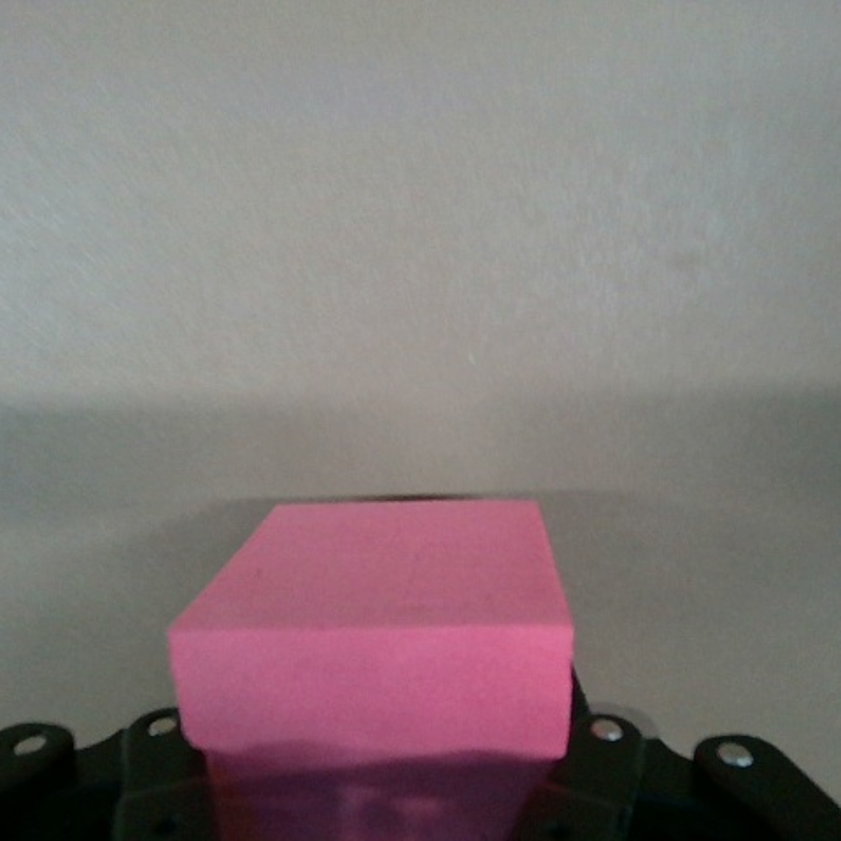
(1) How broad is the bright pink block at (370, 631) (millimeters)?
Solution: 59
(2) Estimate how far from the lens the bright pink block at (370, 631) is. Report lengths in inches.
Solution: 3.9
